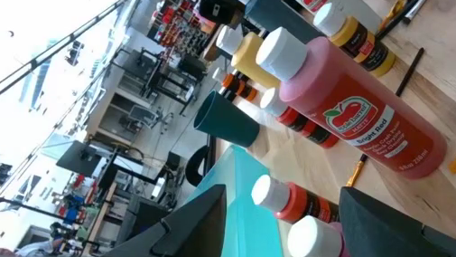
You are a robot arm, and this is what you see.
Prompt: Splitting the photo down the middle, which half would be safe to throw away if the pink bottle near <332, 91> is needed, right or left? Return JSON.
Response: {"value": "left"}

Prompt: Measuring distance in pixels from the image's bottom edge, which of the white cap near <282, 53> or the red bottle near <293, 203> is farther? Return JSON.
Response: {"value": "the white cap"}

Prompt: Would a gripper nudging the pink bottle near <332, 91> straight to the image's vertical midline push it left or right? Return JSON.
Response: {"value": "left"}

